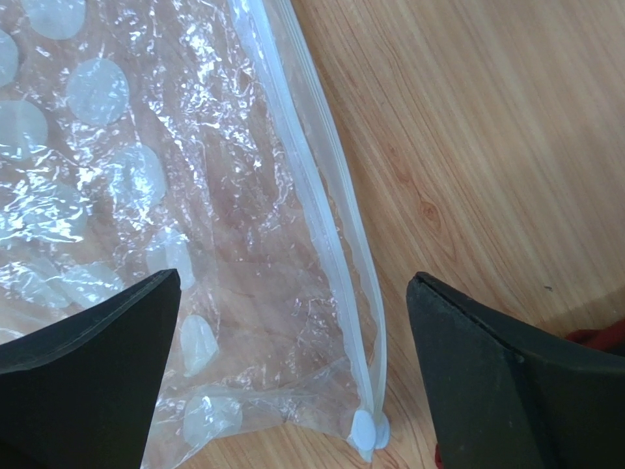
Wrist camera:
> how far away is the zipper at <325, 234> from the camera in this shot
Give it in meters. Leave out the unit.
0.181
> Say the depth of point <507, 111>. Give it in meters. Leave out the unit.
0.161
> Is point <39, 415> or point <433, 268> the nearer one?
point <39, 415>
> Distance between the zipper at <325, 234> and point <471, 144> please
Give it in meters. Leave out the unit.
0.068
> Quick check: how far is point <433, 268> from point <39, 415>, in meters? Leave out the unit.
0.147
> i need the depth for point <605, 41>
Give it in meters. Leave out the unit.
0.152
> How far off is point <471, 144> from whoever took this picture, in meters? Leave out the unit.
0.166
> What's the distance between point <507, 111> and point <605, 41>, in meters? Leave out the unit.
0.038
